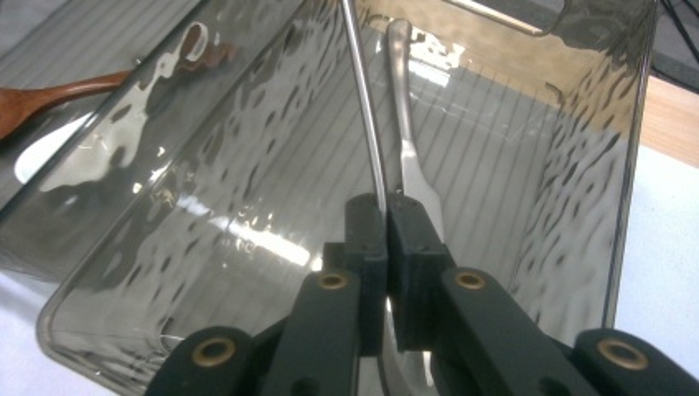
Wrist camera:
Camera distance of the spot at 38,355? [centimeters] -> 16 cm
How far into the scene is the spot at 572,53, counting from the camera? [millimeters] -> 226 mm
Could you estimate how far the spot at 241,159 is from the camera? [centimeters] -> 17 cm
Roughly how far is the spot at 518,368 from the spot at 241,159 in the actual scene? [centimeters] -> 15 cm
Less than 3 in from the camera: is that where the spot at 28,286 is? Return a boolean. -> False
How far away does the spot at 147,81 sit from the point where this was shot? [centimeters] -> 14 cm
